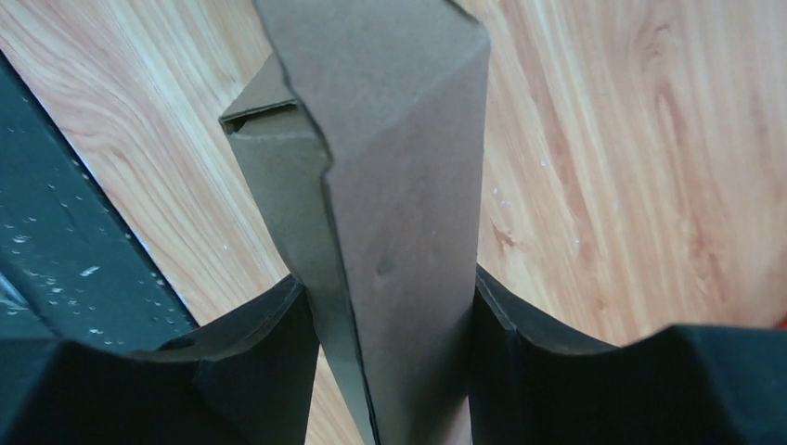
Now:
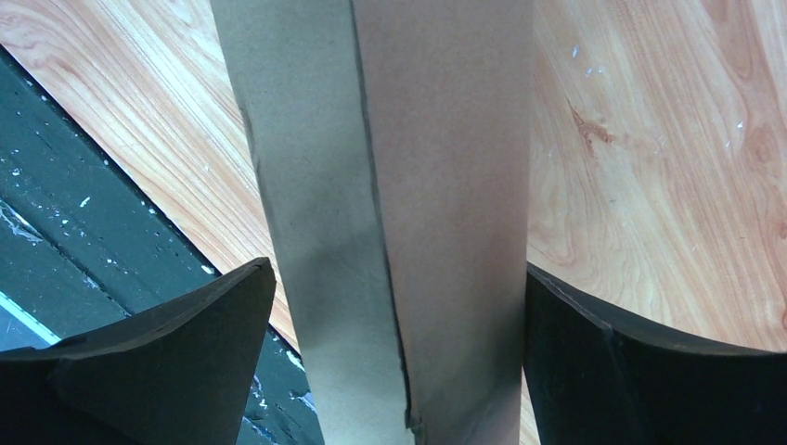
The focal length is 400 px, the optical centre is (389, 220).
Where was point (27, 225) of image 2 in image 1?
[12, 293]
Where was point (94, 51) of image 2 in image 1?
[151, 146]
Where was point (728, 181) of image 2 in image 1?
[573, 273]
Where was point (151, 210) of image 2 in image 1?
[159, 282]
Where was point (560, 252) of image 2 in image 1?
hidden
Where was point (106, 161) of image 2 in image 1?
[128, 235]
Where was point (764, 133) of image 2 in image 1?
[588, 246]
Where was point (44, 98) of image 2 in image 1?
[84, 176]
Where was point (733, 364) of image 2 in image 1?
on the gripper
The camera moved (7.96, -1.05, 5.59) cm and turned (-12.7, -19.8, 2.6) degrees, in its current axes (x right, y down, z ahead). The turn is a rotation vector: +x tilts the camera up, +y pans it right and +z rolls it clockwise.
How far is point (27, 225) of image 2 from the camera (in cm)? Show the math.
Match in image 1: (12, 293)
Lens distortion: small
Without the rotation = (12, 293) rotated by (12.7, 19.8, -2.6) degrees = (220, 208)
Parallax in x = 220 - 27 = 193 px
Pixels from centre = 220 - 389 = -169 px
Depth = (focal length * move right - pixels from centre * move ahead) / parallax = (400 * 7.96 - (-169) * 5.59) / 193 = (3184 - (-944.71)) / 193 = 4128.71 / 193 = 21.4 cm
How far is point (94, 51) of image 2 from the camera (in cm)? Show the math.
Match in image 1: (151, 146)
Lens distortion: small
Without the rotation = (151, 146) rotated by (12.7, 19.8, -2.6) degrees = (299, 72)
Parallax in x = 299 - 94 = 205 px
Pixels from centre = 299 - 389 = -90 px
Depth = (focal length * move right - pixels from centre * move ahead) / parallax = (400 * 7.96 - (-90) * 5.59) / 205 = (3184 - (-503.1)) / 205 = 3687.1 / 205 = 18.0 cm
